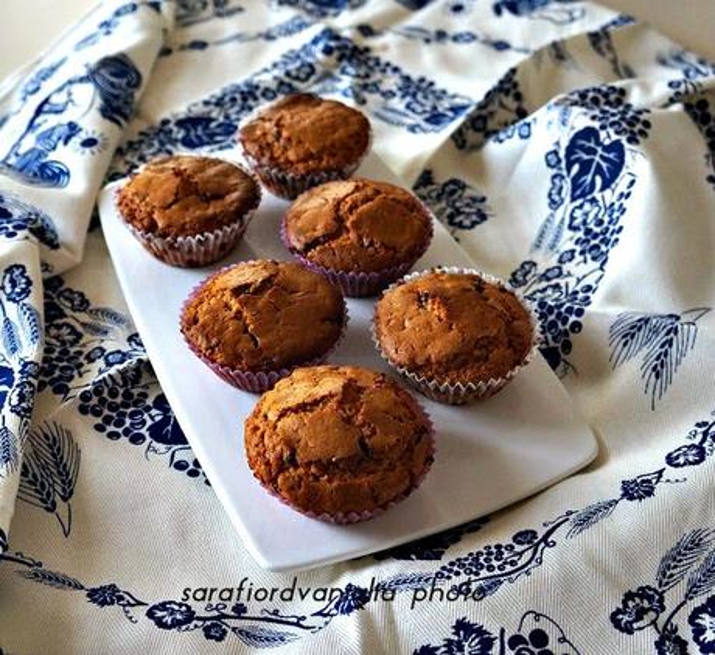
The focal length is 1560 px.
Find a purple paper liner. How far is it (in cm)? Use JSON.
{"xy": [373, 511], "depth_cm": 58.0}
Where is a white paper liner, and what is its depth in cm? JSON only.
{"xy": [462, 386], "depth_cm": 62.0}
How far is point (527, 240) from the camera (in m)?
0.723
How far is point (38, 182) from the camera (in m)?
0.723
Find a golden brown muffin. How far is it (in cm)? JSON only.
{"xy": [339, 441], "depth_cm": 57.8}
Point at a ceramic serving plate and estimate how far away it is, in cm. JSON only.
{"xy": [463, 437], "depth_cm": 62.0}
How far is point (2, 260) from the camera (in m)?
0.666
